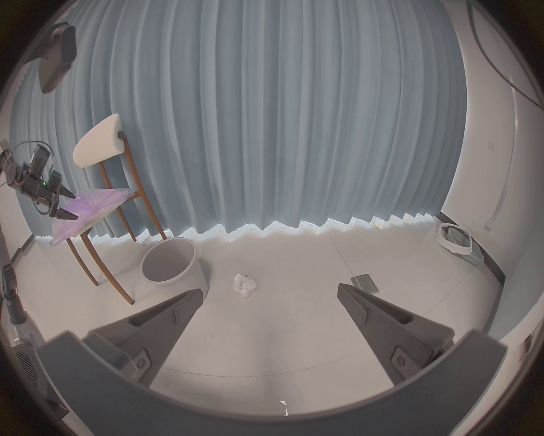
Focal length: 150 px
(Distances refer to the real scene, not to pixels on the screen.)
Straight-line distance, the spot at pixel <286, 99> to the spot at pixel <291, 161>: thirty-two centimetres.
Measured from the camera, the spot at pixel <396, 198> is eighty-five centimetres away.
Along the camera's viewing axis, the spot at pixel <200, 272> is fifty-three centimetres out.
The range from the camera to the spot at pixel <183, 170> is sixty-five centimetres.
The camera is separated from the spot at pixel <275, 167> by seventy-nine centimetres.
